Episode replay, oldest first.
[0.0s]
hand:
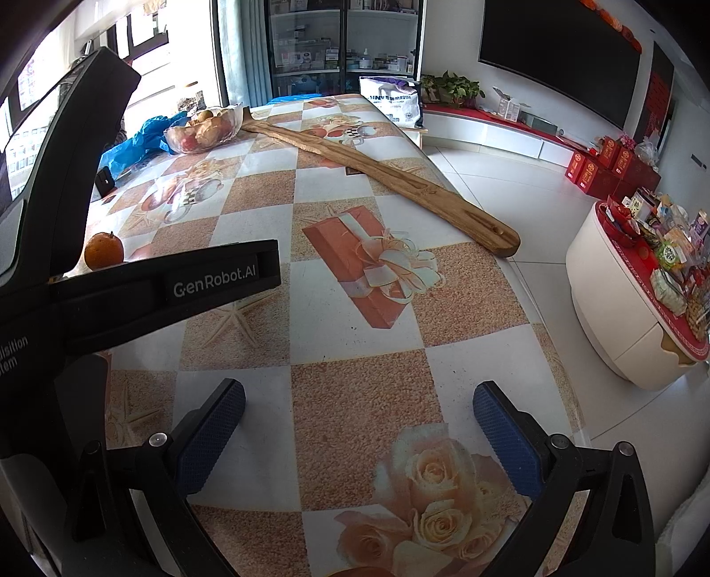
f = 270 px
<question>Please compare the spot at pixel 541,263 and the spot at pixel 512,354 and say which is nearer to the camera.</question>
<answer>the spot at pixel 512,354</answer>
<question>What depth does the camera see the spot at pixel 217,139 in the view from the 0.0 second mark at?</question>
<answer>0.285 m</answer>
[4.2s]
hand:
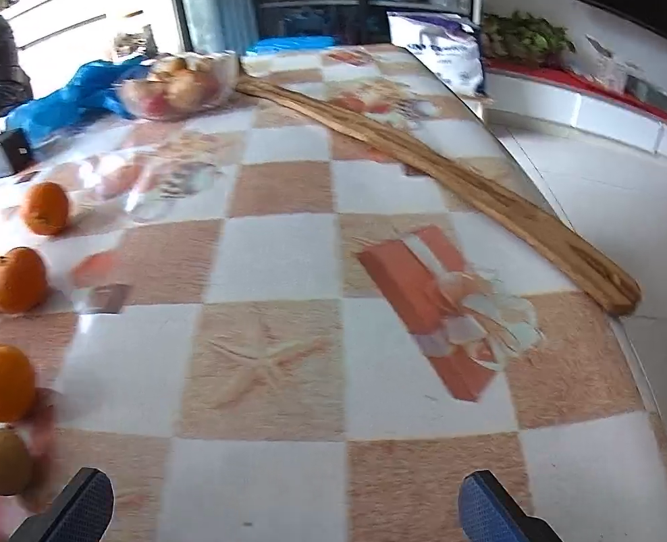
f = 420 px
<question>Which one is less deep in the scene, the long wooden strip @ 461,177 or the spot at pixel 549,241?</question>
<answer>the spot at pixel 549,241</answer>
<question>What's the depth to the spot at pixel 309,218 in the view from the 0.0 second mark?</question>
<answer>0.187 m</answer>
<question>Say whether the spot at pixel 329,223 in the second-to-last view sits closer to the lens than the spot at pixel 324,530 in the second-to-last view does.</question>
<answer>no</answer>
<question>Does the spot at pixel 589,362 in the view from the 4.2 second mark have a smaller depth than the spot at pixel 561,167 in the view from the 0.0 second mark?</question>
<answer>yes</answer>
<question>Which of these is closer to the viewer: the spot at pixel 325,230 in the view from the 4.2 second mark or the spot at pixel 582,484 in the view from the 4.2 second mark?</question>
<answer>the spot at pixel 582,484 in the view from the 4.2 second mark</answer>
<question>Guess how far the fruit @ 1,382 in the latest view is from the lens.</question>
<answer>0.119 m</answer>
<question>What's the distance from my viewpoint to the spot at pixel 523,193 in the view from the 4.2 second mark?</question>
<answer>0.238 m</answer>
